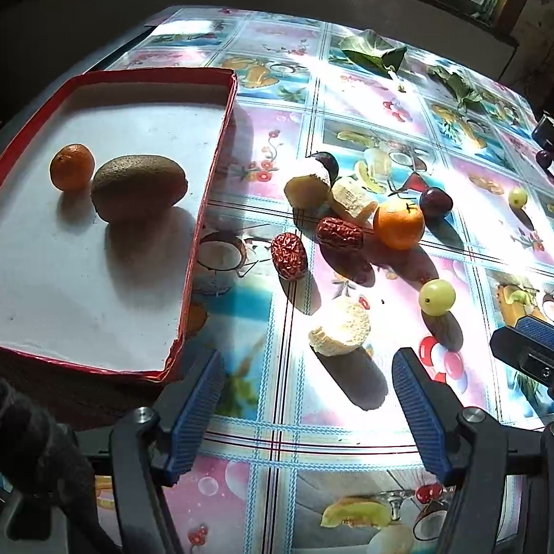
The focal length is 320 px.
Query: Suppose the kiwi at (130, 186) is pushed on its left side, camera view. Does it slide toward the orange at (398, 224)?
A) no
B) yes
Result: B) yes
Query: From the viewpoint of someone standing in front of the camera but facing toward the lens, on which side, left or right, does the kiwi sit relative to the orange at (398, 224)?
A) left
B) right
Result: B) right
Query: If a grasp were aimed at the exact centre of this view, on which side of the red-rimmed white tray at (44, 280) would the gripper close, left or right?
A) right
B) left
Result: A) right
